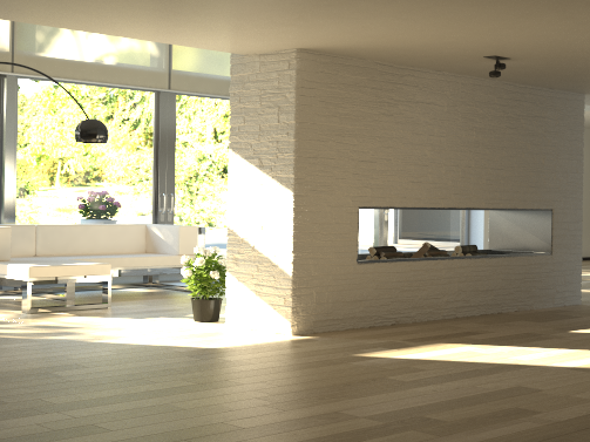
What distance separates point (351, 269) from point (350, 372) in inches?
75.1

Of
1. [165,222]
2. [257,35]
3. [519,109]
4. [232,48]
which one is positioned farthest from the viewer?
[165,222]

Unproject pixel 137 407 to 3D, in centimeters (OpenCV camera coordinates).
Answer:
(-69, 82, 459)

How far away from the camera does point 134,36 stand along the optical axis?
6.67 meters

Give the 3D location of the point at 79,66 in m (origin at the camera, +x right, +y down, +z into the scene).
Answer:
(-2.18, -1.57, 10.49)

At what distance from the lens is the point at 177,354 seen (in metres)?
6.14

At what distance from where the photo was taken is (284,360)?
5.99m

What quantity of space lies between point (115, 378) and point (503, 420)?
6.56ft

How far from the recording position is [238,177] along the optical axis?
7460 mm

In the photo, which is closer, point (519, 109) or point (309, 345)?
point (309, 345)

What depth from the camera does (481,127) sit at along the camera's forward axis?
8.52 m

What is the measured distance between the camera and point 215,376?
5405mm

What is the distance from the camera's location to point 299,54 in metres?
7.05

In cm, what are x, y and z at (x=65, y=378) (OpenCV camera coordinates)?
(-116, 79, 529)

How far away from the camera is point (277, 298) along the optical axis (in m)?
7.17

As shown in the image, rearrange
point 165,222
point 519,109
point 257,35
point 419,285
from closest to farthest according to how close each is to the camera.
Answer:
point 257,35 < point 419,285 < point 519,109 < point 165,222

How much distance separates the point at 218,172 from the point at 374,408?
7.47 meters

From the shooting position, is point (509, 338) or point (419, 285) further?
point (419, 285)

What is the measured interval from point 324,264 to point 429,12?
7.43 ft

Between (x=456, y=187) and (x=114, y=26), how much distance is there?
327cm

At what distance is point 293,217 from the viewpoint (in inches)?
278

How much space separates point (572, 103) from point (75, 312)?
15.7ft
